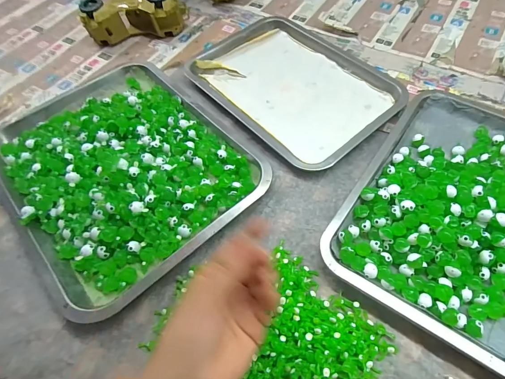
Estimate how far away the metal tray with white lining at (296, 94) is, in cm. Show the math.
Endpoints: (235, 32), (365, 139)
True size ≈ 26.0 cm
Size in the image = √((365 − 235)² + (139 − 32)²) = 168 px
Focal length ≈ 320 px
Distance from the camera = focal length × true size ÷ size in the image = 320 × 26.0 ÷ 168 = 49.5 cm
